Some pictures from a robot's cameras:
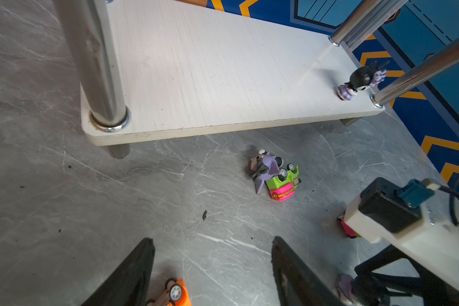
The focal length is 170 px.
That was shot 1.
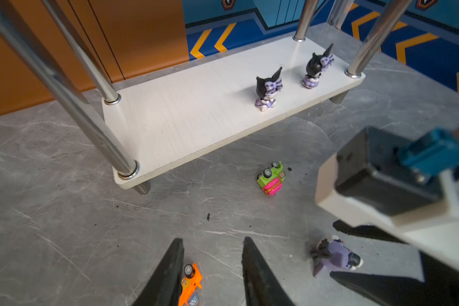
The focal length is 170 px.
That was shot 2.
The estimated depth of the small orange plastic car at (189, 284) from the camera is 0.208m.
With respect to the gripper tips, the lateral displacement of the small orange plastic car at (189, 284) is 0.026m to the left.
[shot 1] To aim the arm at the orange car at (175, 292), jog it 0.030m to the left and 0.079m down.
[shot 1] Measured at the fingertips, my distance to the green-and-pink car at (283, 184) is 0.173m.
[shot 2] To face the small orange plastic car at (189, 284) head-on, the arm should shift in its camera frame down.
